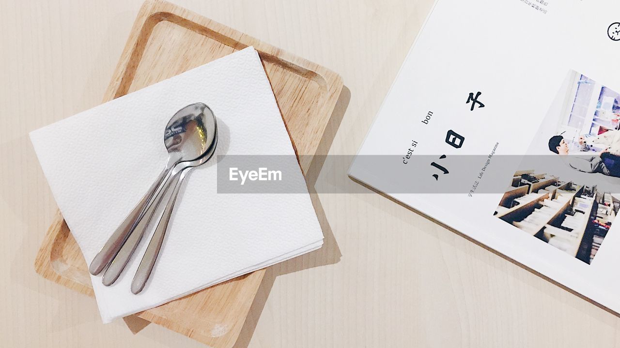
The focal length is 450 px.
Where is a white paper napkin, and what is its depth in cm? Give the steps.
Location: (201, 215)
Opposite edges: (45, 173), (305, 188)
Apparent size = √((305 - 45)² + (188 - 173)²) = 260 px
Actual size ≈ 18.0 cm
Depth = focal length · actual size / apparent size = 450 · 18.0 / 260 = 31.2 cm
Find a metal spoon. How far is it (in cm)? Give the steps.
Location: (153, 208)
Opposite edges: (103, 283), (215, 119)
Apparent size = √((215 - 103)² + (283 - 119)²) = 199 px
Actual size ≈ 13.4 cm
Depth = focal length · actual size / apparent size = 450 · 13.4 / 199 = 30.3 cm
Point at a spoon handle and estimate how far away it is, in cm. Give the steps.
Location: (156, 240)
Opposite edges: (135, 293), (188, 167)
Apparent size = √((188 - 135)² + (293 - 167)²) = 137 px
Actual size ≈ 9.2 cm
Depth = focal length · actual size / apparent size = 450 · 9.2 / 137 = 30.2 cm
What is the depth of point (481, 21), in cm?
32.8
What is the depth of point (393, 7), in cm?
33.6
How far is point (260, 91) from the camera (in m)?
0.312
